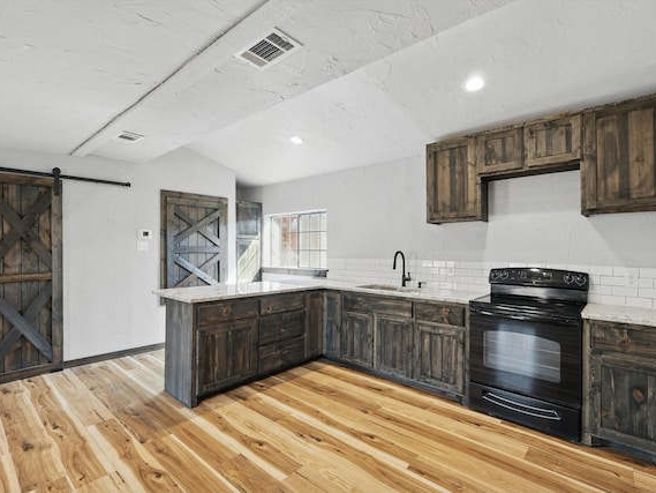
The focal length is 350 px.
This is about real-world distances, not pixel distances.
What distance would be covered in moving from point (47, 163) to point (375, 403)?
4.22 metres

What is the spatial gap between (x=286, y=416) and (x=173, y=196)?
3.42 m

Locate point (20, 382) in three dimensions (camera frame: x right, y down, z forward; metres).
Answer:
(-3.09, 1.37, 3.65)

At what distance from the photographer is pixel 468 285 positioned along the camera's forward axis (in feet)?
12.0

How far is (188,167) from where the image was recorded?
509cm

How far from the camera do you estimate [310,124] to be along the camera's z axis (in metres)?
4.00

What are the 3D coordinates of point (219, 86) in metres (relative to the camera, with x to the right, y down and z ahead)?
(-0.76, -1.12, 2.51)

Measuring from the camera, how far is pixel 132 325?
4.53 meters

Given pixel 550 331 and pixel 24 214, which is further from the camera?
pixel 24 214

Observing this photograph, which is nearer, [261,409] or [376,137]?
[261,409]

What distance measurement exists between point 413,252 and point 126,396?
3225 millimetres

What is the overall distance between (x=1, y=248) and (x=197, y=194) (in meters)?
2.20

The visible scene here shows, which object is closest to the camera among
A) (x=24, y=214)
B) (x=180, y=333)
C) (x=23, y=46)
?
(x=23, y=46)

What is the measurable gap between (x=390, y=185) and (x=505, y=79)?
1.90 m

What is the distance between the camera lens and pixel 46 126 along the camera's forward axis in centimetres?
315

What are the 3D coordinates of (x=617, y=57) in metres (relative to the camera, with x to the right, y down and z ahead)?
(1.89, -1.24, 2.26)

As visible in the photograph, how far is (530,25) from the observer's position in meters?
2.20

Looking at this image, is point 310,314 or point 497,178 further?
point 310,314

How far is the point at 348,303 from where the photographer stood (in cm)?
390

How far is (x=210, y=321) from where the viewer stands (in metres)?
3.08

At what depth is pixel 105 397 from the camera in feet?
10.6

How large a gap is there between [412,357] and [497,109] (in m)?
2.34

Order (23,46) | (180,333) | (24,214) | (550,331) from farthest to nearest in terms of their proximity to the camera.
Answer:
(24,214) > (180,333) > (550,331) > (23,46)
